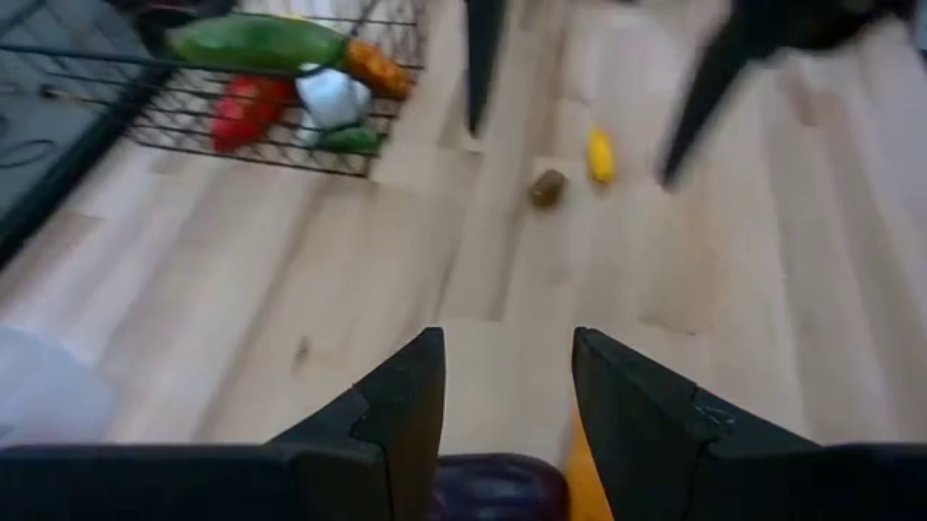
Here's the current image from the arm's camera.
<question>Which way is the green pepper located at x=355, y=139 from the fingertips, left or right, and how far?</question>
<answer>Looks like 10.9 centimetres left.</answer>
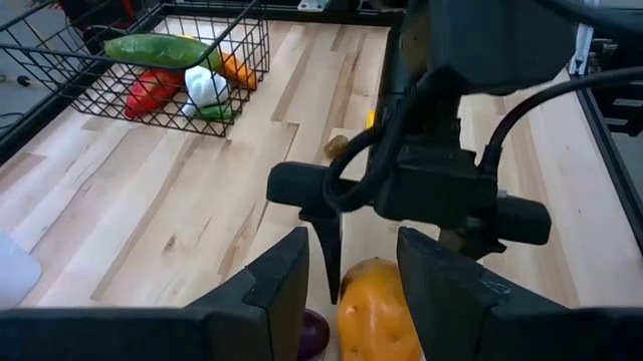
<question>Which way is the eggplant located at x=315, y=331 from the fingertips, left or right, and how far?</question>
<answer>Looks like 1.7 centimetres left.</answer>
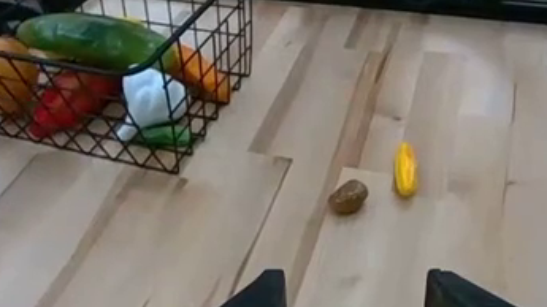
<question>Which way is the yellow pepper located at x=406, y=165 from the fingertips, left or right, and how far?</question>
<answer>Looks like 6.6 centimetres right.</answer>
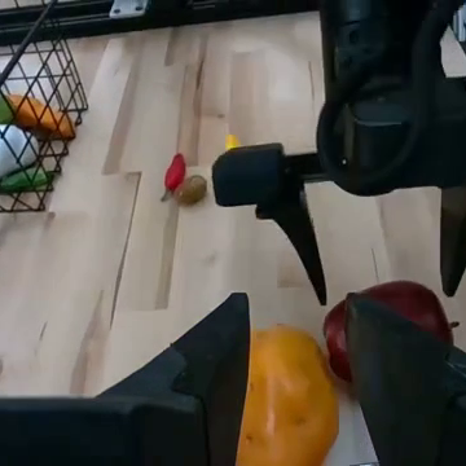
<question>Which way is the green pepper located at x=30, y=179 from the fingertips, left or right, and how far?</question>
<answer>Looks like 24.0 centimetres left.</answer>
